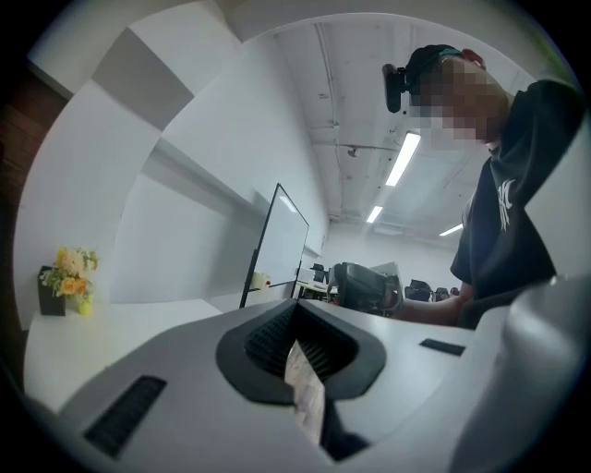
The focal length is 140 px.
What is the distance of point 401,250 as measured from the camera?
11.427ft

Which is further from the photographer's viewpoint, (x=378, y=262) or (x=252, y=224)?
(x=378, y=262)

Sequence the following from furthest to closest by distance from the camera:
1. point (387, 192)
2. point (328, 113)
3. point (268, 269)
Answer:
point (387, 192) → point (328, 113) → point (268, 269)

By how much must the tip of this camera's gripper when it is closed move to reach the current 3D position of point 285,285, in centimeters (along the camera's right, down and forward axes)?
(-15.9, 75.0, 200.6)

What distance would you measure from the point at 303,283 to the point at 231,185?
1.75m

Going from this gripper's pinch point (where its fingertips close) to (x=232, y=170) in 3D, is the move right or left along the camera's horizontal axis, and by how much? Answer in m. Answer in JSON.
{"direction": "left", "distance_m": 0.336}

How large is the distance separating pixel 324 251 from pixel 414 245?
2746 millimetres

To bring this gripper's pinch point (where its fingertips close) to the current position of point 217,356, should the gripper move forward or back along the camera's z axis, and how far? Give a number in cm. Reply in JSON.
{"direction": "back", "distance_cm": 6.9}

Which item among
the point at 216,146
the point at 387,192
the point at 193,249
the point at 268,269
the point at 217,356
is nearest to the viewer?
the point at 217,356

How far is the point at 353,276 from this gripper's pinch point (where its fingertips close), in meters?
0.09

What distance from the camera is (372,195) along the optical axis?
253.6 centimetres

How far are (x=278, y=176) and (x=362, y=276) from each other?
1.08m

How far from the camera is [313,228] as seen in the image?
2511 millimetres

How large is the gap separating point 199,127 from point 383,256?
4.47 metres

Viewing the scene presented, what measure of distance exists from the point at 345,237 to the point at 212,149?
406.0 centimetres

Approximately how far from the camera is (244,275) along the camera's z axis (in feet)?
3.62

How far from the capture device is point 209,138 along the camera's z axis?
1.538 feet

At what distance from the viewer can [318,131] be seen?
1.47 meters

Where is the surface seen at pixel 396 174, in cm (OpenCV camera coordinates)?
(131.8, -79.5, 149.5)

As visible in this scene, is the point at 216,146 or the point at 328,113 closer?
the point at 216,146

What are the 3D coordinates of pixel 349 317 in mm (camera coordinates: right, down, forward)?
(33, 51, 75)

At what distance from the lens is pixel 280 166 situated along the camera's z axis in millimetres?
1079

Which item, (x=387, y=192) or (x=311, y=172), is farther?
(x=387, y=192)

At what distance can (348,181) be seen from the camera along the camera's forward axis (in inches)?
92.75

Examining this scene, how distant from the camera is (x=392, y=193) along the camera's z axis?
2383mm

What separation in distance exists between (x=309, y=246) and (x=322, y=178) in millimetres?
1262

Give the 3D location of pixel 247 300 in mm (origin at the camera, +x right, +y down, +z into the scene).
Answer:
(-455, 631, 1226)
